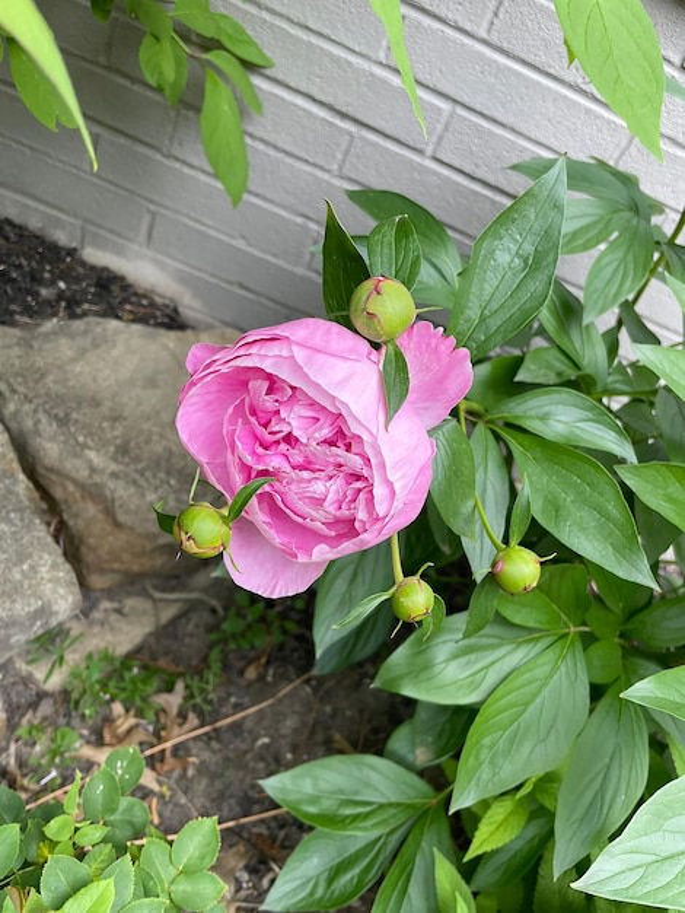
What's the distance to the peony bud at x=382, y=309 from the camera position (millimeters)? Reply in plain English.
Looking through the camera, the peony bud at x=382, y=309 is about 526 mm away.
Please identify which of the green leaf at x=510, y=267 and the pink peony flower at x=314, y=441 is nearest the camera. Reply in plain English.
Of the green leaf at x=510, y=267 and the pink peony flower at x=314, y=441, nearest the camera position is the pink peony flower.
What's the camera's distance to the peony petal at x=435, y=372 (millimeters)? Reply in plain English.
The peony petal at x=435, y=372 is at a depth of 552 mm.
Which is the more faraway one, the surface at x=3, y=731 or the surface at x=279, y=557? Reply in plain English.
As for the surface at x=3, y=731 and the surface at x=279, y=557, the farther away is the surface at x=3, y=731.
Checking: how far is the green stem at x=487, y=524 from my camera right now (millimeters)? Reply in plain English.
Looking through the camera, the green stem at x=487, y=524 is about 594 mm away.
